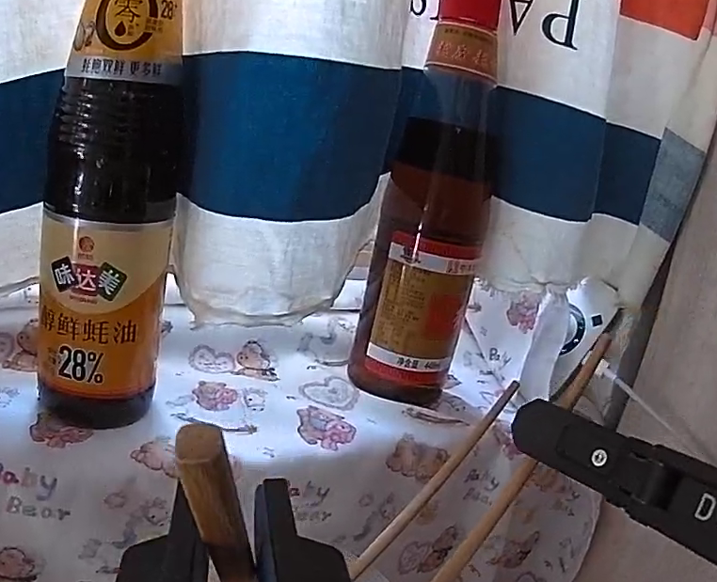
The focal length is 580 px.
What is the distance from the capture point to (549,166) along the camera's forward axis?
31.4 cm

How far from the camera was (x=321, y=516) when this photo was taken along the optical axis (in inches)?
10.88

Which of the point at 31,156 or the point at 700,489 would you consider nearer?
the point at 700,489

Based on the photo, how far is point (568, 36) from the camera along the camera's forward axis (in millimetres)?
284

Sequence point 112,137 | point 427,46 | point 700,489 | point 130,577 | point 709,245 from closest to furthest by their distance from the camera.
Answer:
point 130,577, point 700,489, point 112,137, point 427,46, point 709,245

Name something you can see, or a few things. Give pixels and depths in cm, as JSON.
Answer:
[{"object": "thick wooden handle", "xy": [215, 502], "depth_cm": 9.1}]

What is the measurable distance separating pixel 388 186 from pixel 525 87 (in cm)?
9.9

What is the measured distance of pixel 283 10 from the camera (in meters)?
0.193

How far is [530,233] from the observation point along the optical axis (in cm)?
32.7

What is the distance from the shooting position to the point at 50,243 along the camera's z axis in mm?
217

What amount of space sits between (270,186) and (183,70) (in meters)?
0.065

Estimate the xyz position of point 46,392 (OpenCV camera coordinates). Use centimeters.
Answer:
(-14.3, 4.6, 23.7)

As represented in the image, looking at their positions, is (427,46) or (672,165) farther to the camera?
(672,165)

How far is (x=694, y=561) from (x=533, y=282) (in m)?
0.220

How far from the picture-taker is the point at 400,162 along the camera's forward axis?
317 millimetres

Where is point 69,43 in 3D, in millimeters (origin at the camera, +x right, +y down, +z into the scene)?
(-119, -112, 213)

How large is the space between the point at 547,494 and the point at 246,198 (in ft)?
0.994

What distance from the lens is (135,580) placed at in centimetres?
7.8
